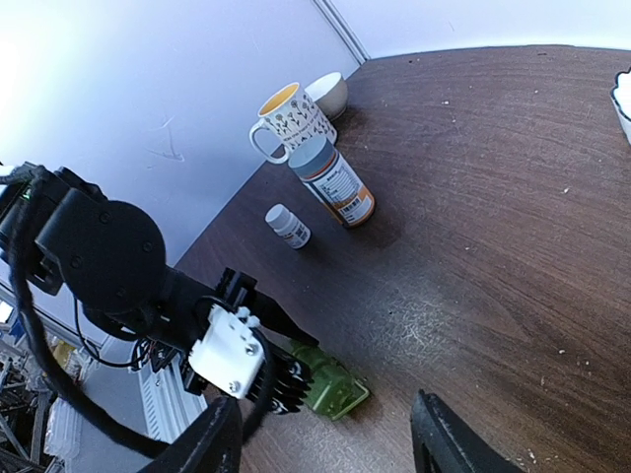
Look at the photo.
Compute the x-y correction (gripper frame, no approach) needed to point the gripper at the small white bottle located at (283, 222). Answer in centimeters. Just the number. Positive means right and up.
-4.9, -6.6
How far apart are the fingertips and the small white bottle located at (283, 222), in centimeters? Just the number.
33.5
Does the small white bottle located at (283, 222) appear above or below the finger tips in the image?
above
